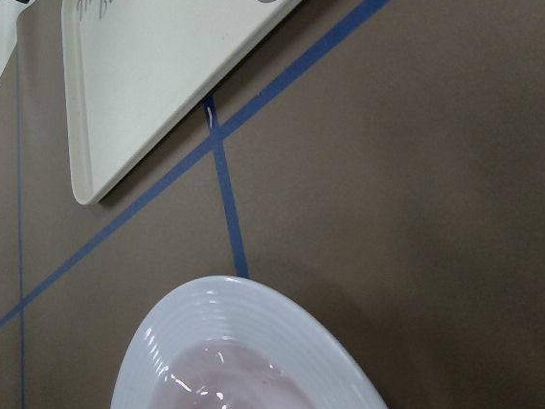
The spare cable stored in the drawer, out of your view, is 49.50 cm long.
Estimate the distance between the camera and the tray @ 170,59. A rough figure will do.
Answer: about 33 centimetres
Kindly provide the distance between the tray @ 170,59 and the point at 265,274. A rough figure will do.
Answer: about 18 centimetres
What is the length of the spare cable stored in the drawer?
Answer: The spare cable is 49.50 cm long.
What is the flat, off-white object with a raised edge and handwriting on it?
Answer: A tray
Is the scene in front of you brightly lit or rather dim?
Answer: Rather dim
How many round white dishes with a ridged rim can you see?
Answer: You can see one round white dish with a ridged rim.
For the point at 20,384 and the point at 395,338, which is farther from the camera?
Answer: the point at 20,384
